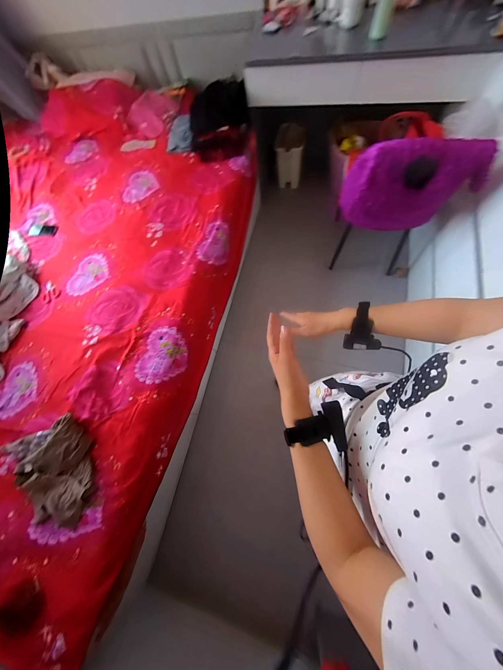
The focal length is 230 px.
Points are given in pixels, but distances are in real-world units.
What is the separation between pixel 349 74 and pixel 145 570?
243.5 centimetres

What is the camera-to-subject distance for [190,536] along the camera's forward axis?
142.4 cm

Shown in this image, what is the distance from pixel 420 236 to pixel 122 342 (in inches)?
66.01

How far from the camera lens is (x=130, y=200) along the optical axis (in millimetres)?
1306

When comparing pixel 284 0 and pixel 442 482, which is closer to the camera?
pixel 442 482

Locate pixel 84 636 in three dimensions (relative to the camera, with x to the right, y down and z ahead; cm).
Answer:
(-49.0, 88.4, 69.0)

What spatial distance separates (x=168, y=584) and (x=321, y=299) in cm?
178.8

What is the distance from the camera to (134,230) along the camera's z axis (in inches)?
47.65

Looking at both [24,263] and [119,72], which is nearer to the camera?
[24,263]

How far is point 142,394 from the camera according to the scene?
0.916m

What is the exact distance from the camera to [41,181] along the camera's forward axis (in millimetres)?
1490

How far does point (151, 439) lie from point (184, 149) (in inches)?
62.99

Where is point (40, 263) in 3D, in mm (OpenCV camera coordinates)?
(-1146, -388, 1238)

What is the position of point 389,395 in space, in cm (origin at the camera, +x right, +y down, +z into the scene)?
(18.8, 8.1, 31.8)

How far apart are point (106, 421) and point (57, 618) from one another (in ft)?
1.794

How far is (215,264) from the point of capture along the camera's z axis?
1.127m

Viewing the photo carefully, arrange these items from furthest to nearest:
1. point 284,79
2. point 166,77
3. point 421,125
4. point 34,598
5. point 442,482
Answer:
point 166,77
point 284,79
point 421,125
point 34,598
point 442,482

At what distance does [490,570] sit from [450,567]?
0.021 m

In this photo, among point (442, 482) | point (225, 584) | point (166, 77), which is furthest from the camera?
point (166, 77)

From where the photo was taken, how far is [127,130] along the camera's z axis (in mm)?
1591

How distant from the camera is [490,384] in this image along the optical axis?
0.191 meters

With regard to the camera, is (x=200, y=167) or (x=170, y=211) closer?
(x=170, y=211)

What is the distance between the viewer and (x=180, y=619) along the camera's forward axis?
0.955 meters
